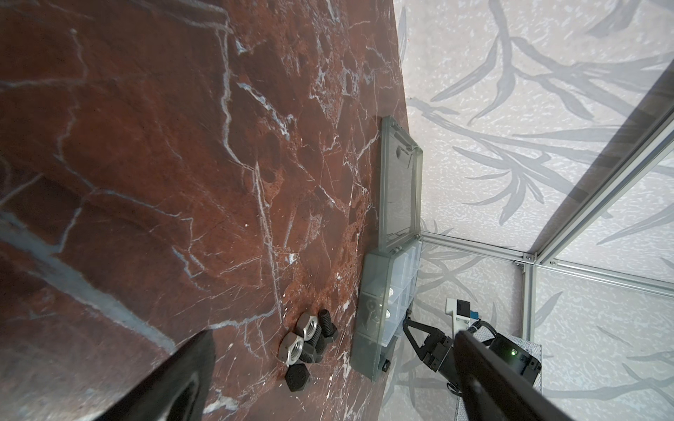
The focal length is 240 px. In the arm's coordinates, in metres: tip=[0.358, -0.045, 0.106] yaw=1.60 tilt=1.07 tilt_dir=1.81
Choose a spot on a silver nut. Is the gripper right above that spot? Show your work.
Silver nut: pixel (291, 347)
Where the gripper would land: (189, 279)
Gap right in the image ~ 0.072 m
Gap up in the image ~ -0.103 m
Image right, in the arm's axes = (cos(yaw), sin(yaw)) = (cos(1.60), sin(1.60)) = (-0.029, 1.000)
Image up, in the arm's axes = (-sin(yaw), cos(yaw)) = (-1.000, -0.029)
Move = gap right * image right + gap up * image up = 0.072 * (-0.029, 1.000) + (-0.103) * (-1.000, -0.029) = (0.101, 0.075) m
Target = tip + move = (0.358, -0.045) + (0.101, 0.075) = (0.459, 0.030) m
Distance to move = sqrt(0.101**2 + 0.075**2) = 0.126 m
Lined up (within 0.02 m)? 0.126 >= 0.02, so no
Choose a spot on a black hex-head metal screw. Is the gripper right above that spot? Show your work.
Black hex-head metal screw: pixel (298, 376)
Where the gripper would land: (189, 279)
Gap right in the image ~ 0.078 m
Gap up in the image ~ -0.142 m
Image right, in the arm's axes = (cos(yaw), sin(yaw)) = (cos(1.60), sin(1.60)) = (-0.029, 1.000)
Image up, in the arm's axes = (-sin(yaw), cos(yaw)) = (-1.000, -0.029)
Move = gap right * image right + gap up * image up = 0.078 * (-0.029, 1.000) + (-0.142) * (-1.000, -0.029) = (0.140, 0.082) m
Target = tip + move = (0.358, -0.045) + (0.140, 0.082) = (0.498, 0.037) m
Distance to move = sqrt(0.140**2 + 0.082**2) = 0.162 m
Lined up (within 0.02 m)? 0.162 >= 0.02, so no
